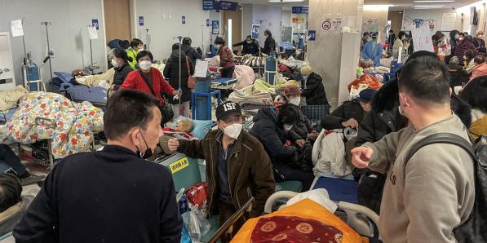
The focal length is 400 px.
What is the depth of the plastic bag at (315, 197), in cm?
236.3
